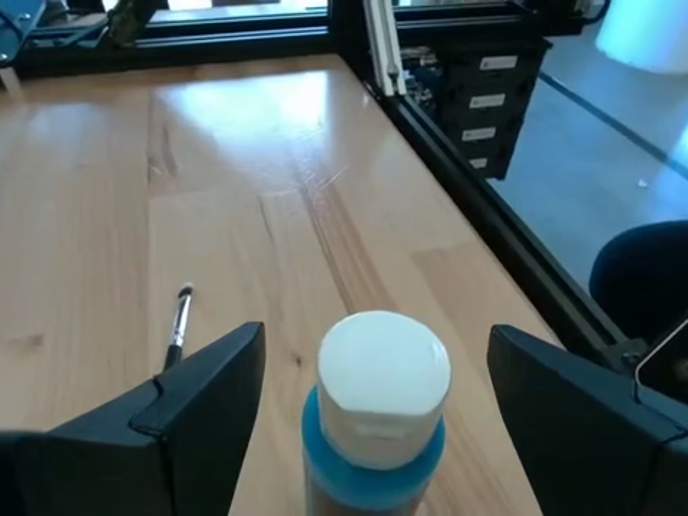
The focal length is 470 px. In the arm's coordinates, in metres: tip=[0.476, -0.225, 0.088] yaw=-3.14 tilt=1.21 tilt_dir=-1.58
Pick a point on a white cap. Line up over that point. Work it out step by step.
White cap: at (383, 359)
Spot straight below the gripper: (375, 343)
Gap right in the image ≈ 0.000 m
Gap up in the image ≈ -0.013 m
Image right, in the arm's axes = (cos(yaw), sin(yaw)) = (cos(-3.14), sin(-3.14)) = (-1.000, -0.002)
Image up, in the arm's axes = (-sin(yaw), cos(yaw)) = (0.002, -1.000)
Move = gap right × image right + gap up × image up = 0.000 × (-1.000, -0.002) + (-0.013) × (0.002, -1.000) = (0.000, 0.013) m
New position = tip + move = (0.476, -0.225) + (0.000, 0.013) = (0.476, -0.212) m
Length of the move = √(0.000² + 0.013²) = 0.013 m
Already lined up (within 0.02 m)? 0.013 < 0.02, so yes
